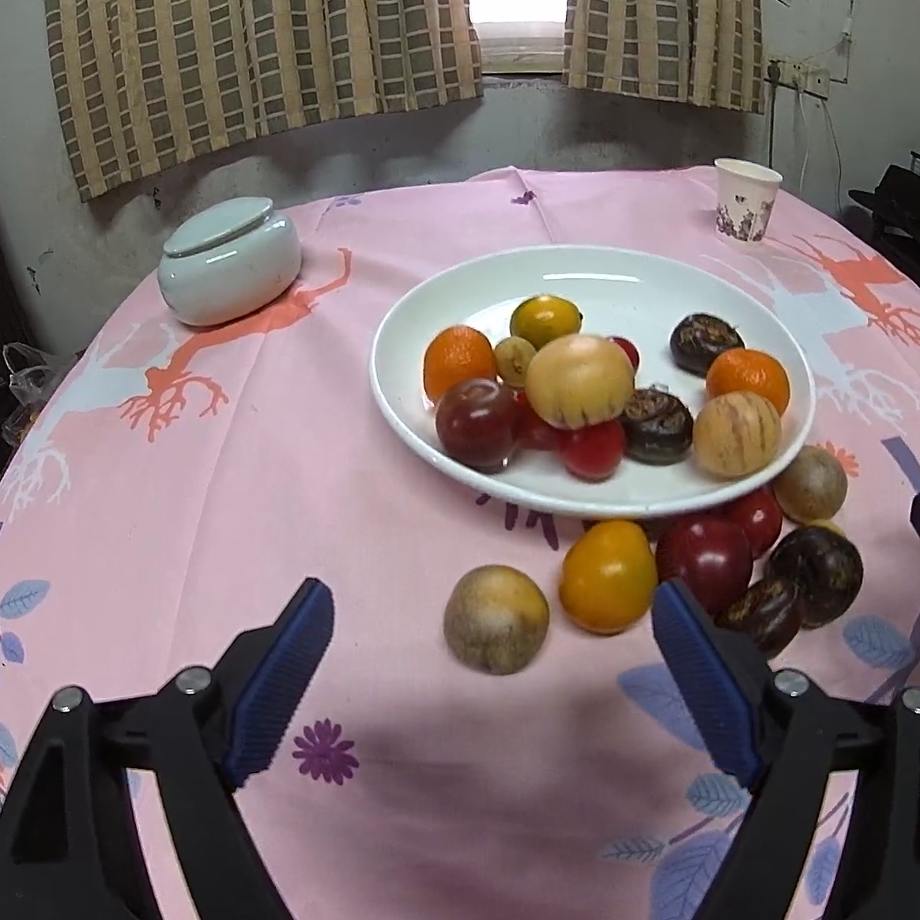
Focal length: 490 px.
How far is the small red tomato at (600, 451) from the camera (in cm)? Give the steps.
Actual size ≈ 2.8 cm
Edges: (563, 461), (624, 445)
Size in the image = √((624 - 563)² + (461 - 445)²) = 63 px
Depth = focal length × actual size / size in the image = 490 × 2.8 / 63 = 21.8 cm
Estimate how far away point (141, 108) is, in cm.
57.9
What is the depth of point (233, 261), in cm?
33.3
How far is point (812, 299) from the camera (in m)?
0.342
